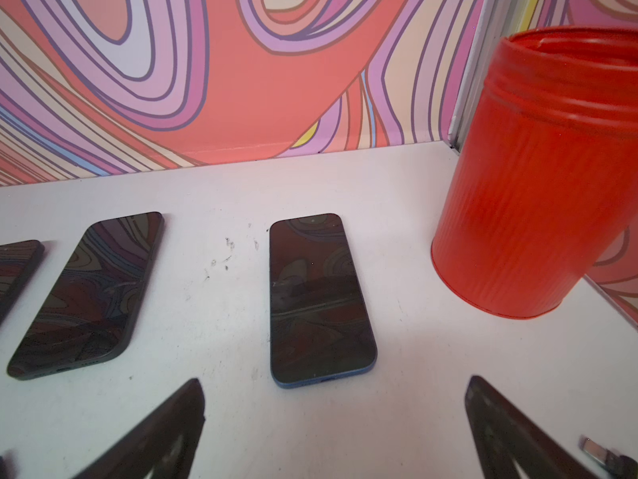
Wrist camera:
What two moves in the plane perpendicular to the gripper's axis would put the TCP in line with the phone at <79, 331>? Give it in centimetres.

18.7 cm to the left / 5.5 cm down.

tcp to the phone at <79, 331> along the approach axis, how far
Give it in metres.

0.081 m.

